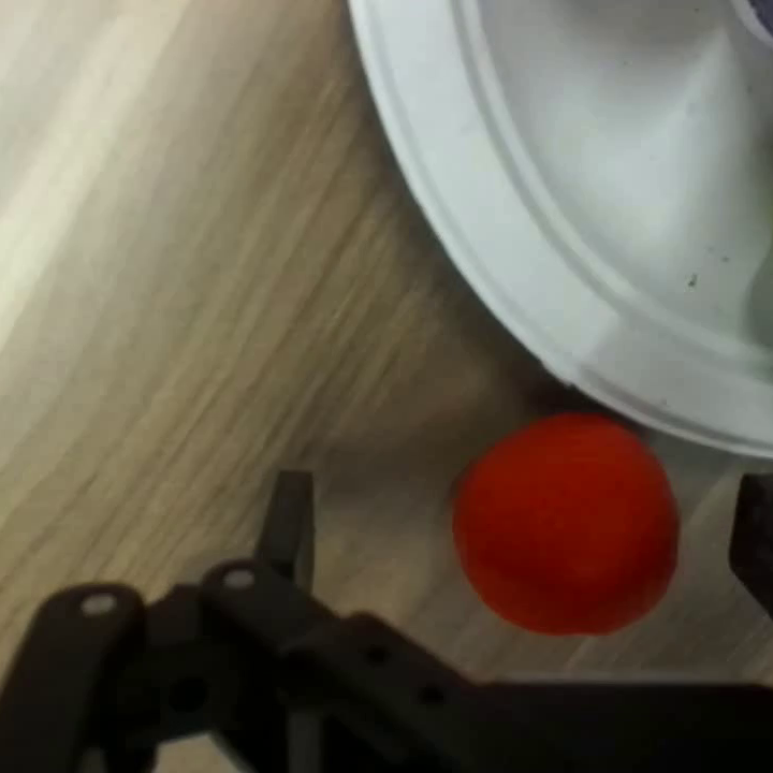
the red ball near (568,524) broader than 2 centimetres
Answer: yes
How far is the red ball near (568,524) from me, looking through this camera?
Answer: 14.1 centimetres
